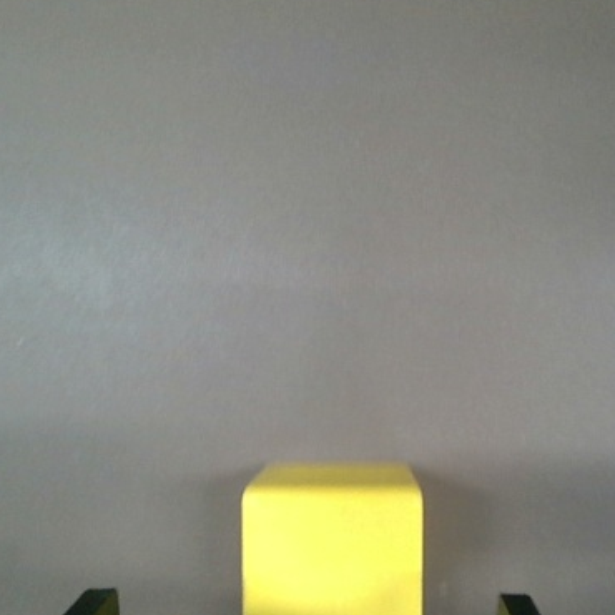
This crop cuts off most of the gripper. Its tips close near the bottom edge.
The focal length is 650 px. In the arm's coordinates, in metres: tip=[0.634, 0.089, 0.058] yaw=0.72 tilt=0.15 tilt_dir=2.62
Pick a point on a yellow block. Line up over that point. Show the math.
Yellow block: at (331, 532)
Spot straight below the gripper: (319, 595)
Error right in the picture ≈ 0.003 m
Error up in the picture ≈ 0.017 m
Picture right, in the arm's axes = (cos(yaw), sin(yaw)) = (cos(0.72), sin(0.72)) = (0.752, 0.659)
Picture up, in the arm's axes = (-sin(yaw), cos(yaw)) = (-0.659, 0.752)
Move = error right × picture right + error up × picture up = 0.003 × (0.752, 0.659) + 0.017 × (-0.659, 0.752) = (-0.009, 0.015) m
Goal = tip + move = (0.634, 0.089) + (-0.009, 0.015) = (0.625, 0.104) m
Length of the move = √((-0.009)² + 0.015²) = 0.017 m
Lined up to begin with (within 0.02 m)? 0.017 < 0.02, so yes
